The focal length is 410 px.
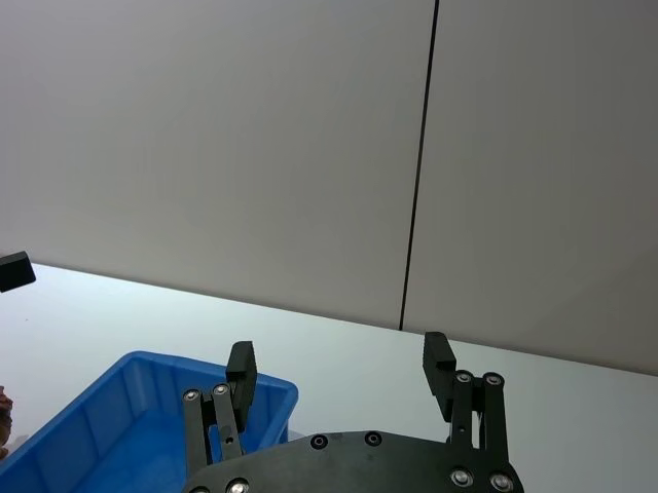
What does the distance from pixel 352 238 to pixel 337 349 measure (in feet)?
0.486

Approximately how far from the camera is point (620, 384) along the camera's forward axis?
18.98 inches

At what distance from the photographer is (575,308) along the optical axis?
19.63 inches

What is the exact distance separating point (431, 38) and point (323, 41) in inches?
4.79

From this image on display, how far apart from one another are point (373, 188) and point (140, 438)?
374 millimetres

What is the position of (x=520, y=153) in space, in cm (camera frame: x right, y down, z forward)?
(21.7, -10.5, 45.1)

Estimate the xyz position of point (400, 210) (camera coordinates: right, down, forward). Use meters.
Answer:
(0.093, -0.047, 0.516)

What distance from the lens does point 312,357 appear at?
1.674ft

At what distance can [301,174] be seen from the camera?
21.09 inches

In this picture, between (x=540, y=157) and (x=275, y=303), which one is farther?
(x=275, y=303)

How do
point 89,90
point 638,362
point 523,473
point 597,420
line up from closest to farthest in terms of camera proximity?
1. point 523,473
2. point 597,420
3. point 638,362
4. point 89,90

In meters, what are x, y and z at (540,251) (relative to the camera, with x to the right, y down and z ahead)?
(0.257, 0.005, 0.485)

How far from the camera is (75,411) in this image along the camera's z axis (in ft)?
1.074

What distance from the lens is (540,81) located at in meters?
0.419

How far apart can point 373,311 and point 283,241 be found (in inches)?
6.47

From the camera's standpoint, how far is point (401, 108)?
1.541ft

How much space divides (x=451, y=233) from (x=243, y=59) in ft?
1.113

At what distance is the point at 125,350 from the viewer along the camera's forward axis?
0.512m

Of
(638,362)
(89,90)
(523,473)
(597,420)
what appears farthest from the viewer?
(89,90)

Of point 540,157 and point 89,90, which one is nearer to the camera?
point 540,157

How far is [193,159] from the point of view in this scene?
57.3 cm

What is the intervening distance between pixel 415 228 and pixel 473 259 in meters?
0.082

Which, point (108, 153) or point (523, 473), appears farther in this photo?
point (108, 153)
